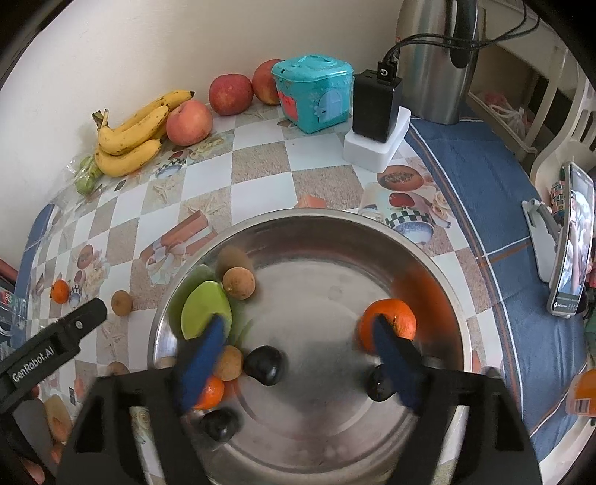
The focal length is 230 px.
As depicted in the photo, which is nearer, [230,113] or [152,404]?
[152,404]

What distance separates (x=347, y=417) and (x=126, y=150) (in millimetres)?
452

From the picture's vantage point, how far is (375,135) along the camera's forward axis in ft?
0.641

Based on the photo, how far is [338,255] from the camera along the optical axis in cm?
18.3

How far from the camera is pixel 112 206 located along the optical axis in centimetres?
26.6

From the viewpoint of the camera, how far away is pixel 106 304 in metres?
0.202

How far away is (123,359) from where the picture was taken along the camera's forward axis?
0.173 meters

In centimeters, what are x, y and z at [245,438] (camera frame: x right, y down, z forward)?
(-4.1, 14.4, 13.6)

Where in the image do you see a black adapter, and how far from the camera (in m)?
(376,105), 0.163 m

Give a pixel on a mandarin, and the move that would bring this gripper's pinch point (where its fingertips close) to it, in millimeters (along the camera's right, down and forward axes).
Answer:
[403,319], offset (67, 4, 1)

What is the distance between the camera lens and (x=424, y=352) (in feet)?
0.468

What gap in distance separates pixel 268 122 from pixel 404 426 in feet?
1.233

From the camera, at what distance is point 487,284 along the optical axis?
0.516ft

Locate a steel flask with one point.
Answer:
[436,60]

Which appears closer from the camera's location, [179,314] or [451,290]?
[451,290]

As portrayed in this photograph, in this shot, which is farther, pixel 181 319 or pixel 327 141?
pixel 327 141

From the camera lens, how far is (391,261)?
6.38 inches

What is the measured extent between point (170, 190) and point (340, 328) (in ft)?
0.840

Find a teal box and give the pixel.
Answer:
[313, 93]

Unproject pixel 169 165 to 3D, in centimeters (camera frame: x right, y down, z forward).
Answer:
(-18.5, -13.2, 27.6)

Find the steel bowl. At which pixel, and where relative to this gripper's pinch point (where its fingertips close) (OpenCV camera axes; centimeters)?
(335, 216), offset (2.8, -6.6, 3.9)

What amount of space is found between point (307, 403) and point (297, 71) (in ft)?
1.032

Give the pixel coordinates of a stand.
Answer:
(539, 249)
